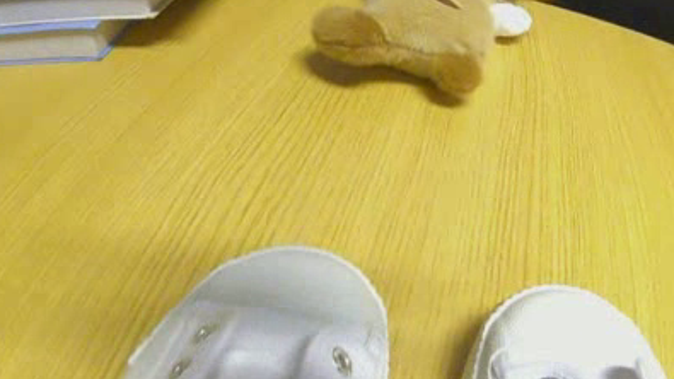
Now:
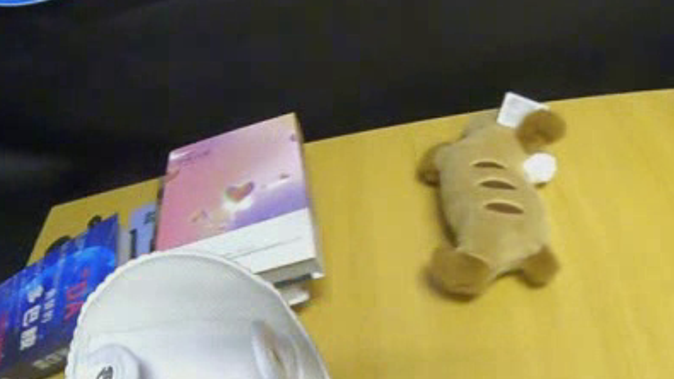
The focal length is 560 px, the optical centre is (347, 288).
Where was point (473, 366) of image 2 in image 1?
[292, 148]
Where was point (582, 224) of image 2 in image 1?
[536, 85]
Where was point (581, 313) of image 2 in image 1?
[485, 148]
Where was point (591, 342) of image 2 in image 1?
[479, 178]
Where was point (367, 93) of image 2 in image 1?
out of view
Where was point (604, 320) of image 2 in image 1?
[513, 164]
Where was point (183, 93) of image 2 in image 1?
out of view
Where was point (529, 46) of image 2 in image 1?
out of view
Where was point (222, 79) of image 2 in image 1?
out of view
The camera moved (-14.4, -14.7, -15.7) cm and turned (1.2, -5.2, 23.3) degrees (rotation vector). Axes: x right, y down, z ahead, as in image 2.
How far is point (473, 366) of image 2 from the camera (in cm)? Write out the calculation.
Same point in image 1: (292, 148)
Lens distortion: too large to triangulate
Depth ≈ 46.8 cm
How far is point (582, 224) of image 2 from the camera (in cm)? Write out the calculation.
Same point in image 1: (536, 85)
Lens distortion: too large to triangulate
Depth ≈ 53.5 cm
